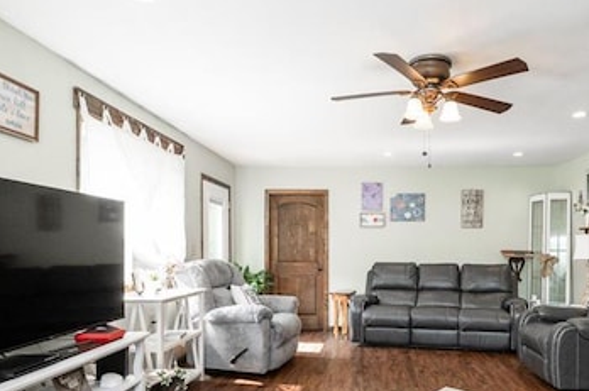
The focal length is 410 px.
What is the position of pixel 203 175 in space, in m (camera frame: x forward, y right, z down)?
(5.30, -0.96, -0.18)

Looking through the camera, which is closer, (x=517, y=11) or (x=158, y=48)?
(x=517, y=11)

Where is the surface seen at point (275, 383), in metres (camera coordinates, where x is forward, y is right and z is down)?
(3.55, -0.15, 1.66)

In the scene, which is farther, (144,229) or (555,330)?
(144,229)

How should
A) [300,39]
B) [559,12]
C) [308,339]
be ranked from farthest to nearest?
1. [308,339]
2. [300,39]
3. [559,12]

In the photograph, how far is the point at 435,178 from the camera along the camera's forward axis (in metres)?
5.86

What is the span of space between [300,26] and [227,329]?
258 centimetres

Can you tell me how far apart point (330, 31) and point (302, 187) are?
3935 millimetres

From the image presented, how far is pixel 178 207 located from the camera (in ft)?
14.8

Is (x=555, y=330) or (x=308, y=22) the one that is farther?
(x=555, y=330)

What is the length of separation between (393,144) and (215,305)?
8.42 ft

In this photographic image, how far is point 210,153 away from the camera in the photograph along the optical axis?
557 centimetres

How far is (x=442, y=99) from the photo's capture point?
2.60 m

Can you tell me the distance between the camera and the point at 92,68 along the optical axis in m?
3.33

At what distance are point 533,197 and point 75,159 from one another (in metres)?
5.25

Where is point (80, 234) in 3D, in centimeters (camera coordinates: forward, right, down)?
(246, -106, 24)

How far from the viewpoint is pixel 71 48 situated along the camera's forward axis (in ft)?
9.91

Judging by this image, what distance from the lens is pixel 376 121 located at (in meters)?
3.90

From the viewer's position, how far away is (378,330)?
4.64m

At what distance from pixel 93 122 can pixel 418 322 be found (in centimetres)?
354

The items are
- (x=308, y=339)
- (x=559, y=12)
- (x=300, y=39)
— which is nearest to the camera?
(x=559, y=12)

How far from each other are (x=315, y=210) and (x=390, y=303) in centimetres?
191

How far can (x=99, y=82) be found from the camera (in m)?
3.55
